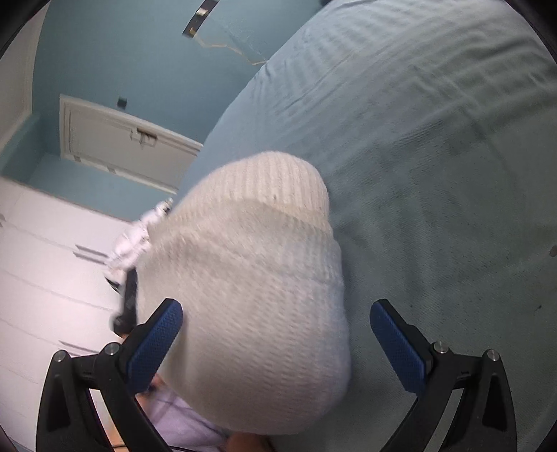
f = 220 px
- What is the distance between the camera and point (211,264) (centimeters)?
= 12.3
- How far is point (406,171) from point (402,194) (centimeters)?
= 2.2
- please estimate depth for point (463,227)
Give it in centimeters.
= 10.8
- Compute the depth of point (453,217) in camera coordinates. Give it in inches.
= 4.6
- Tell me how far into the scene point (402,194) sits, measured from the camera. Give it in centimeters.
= 15.4
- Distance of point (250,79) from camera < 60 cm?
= no
